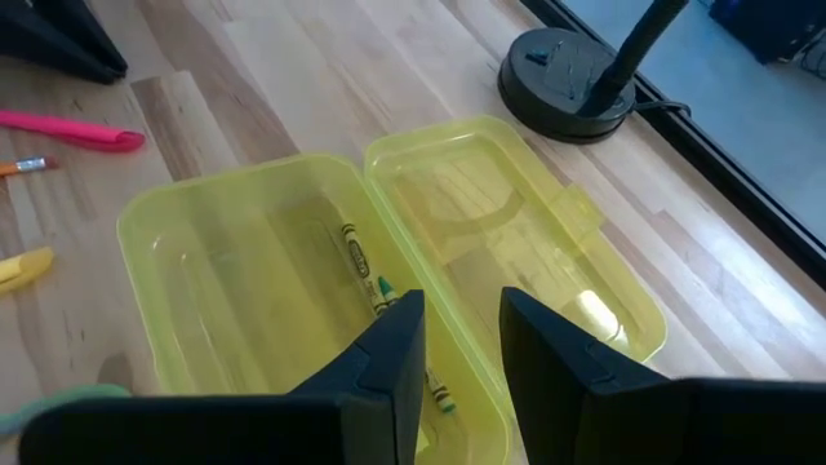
gripper pushed 15 inches where it points... still short of the orange pencil?
No.
To line the hand up with the orange pencil, how far left or right, and how far up or down? [inches]
left by 10.4 / up by 0.1
